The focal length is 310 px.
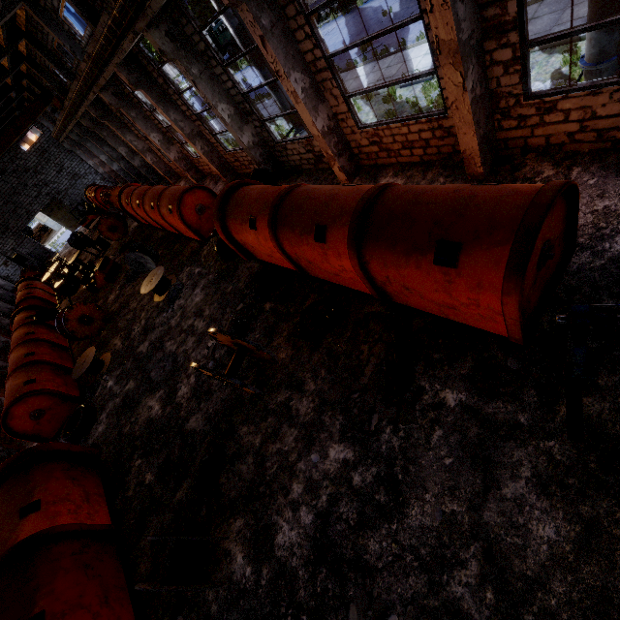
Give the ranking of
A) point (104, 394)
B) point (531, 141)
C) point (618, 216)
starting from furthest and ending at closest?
point (104, 394) > point (531, 141) > point (618, 216)

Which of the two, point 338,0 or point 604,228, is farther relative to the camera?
point 338,0

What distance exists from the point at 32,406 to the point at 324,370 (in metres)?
12.8

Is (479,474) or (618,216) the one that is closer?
(479,474)

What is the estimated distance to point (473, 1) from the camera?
5383 mm

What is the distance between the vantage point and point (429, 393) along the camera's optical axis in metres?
5.82

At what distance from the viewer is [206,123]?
1499 centimetres

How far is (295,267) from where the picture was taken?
368 inches

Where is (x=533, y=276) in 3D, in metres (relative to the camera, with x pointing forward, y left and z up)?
(4.75, -3.42, 0.51)

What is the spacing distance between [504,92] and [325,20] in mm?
26752

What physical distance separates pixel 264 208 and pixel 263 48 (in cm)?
393

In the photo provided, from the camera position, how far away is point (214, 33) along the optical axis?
1636 inches

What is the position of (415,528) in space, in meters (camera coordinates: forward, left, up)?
(4.91, -1.66, -3.46)

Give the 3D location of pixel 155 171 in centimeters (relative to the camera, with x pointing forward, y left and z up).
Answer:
(2636, 1314, 1174)

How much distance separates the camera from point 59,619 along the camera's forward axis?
593 centimetres

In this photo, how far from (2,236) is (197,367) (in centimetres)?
4295

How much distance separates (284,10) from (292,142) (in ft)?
14.8

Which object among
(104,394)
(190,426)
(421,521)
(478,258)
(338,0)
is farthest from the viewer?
(338,0)

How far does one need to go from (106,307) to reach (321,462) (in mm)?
17474

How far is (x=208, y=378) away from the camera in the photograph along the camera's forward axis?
961 cm

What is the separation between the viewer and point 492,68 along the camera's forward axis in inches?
243

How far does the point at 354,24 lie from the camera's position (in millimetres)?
21047
